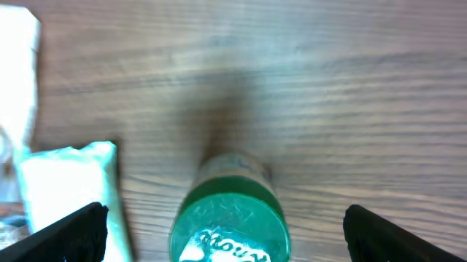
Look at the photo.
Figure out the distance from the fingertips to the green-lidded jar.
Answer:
9 mm
